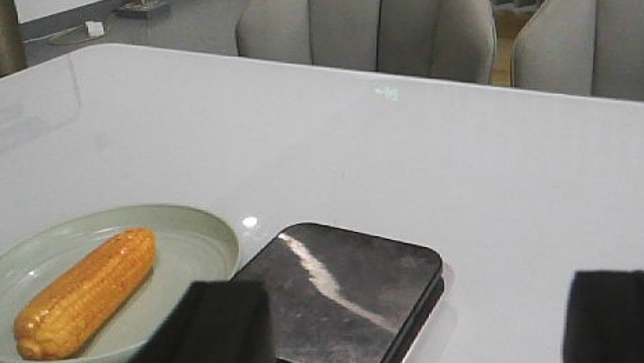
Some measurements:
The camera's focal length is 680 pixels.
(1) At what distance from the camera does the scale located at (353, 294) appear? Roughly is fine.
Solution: Estimated at 46 cm.
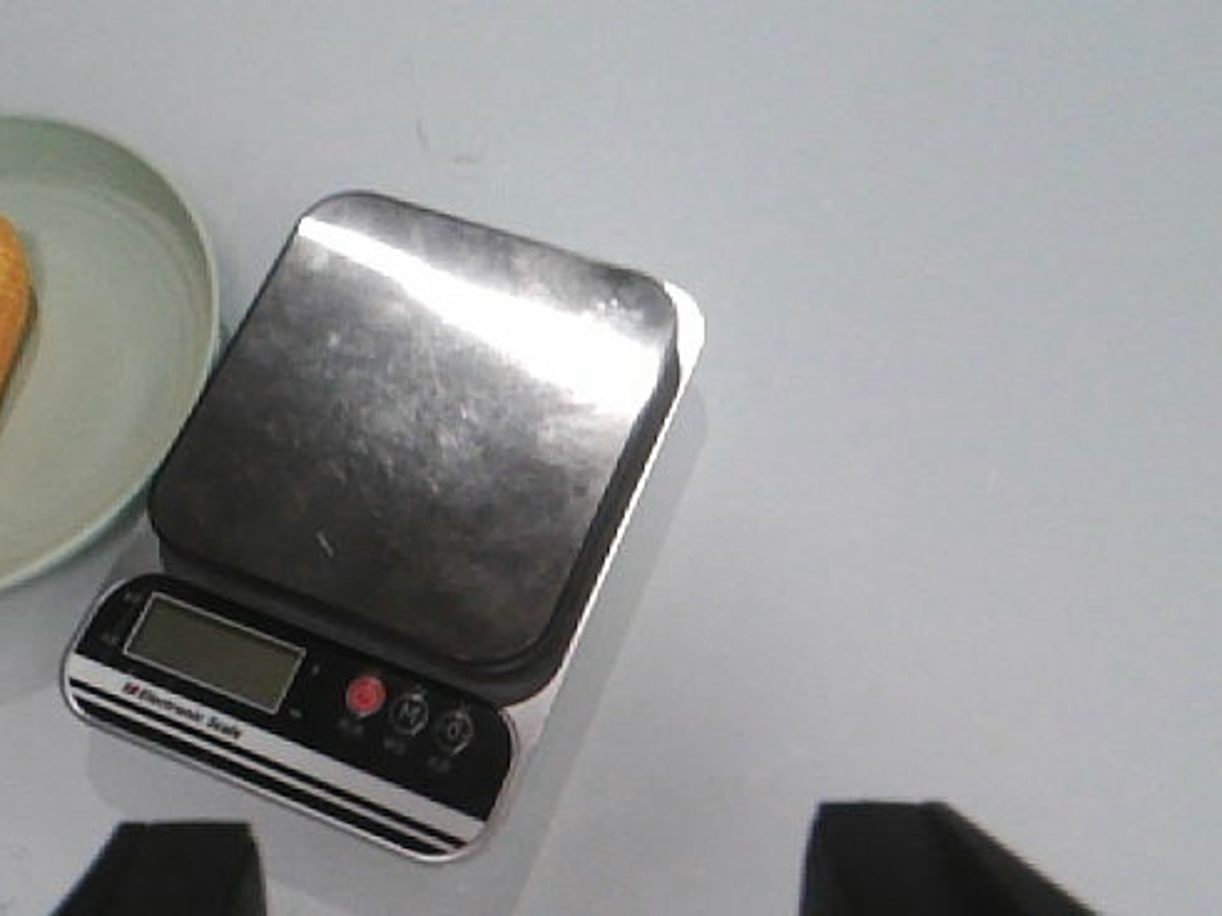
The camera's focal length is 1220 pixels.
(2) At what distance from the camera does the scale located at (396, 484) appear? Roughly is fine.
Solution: Estimated at 38 cm.
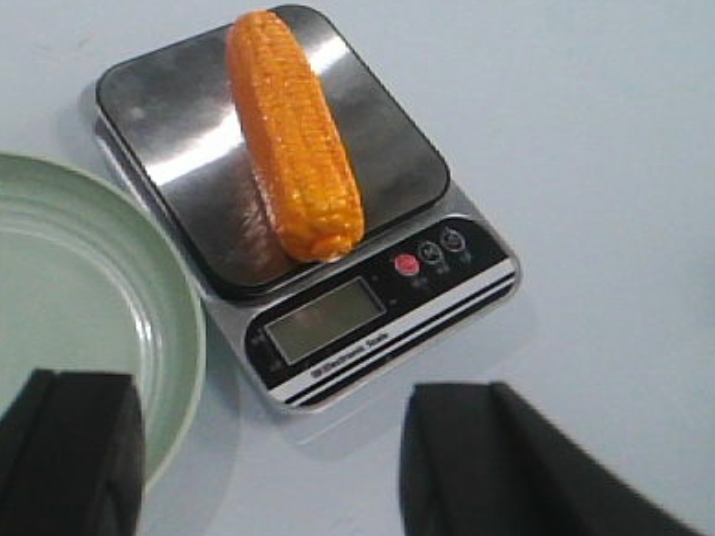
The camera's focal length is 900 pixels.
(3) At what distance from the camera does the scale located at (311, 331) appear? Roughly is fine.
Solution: Estimated at 40 cm.
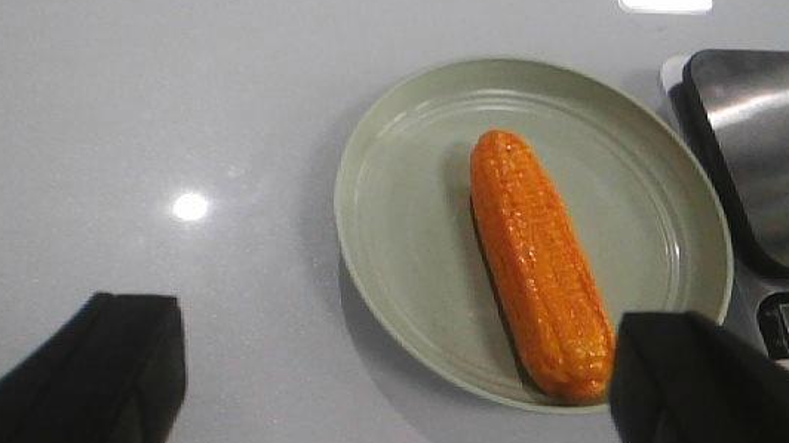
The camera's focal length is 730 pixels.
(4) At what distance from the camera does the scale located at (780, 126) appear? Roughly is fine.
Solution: Estimated at 40 cm.
